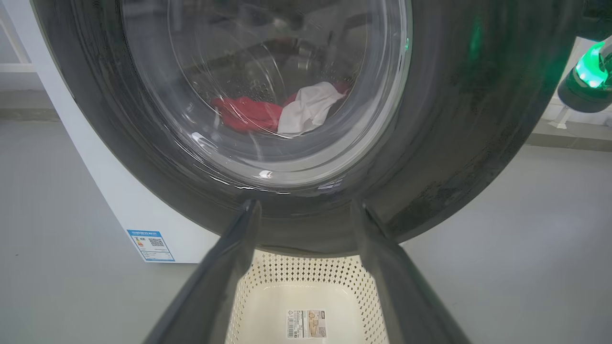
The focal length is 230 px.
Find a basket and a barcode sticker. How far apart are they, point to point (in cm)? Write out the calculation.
Basket: pixel (289, 284), depth ≈ 53.0 cm
Barcode sticker: pixel (307, 326), depth ≈ 46.8 cm
Gap across the image ≈ 7.1 cm
Depth gap = 53.0 - 46.8 = 6.2 cm
Straight-line distance = √(gap across the image² + depth gap²) = √(7.1² + 6.2²) = 9.4 cm
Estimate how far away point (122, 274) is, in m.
0.535
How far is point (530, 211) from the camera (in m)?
0.797
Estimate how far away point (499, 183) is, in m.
0.917
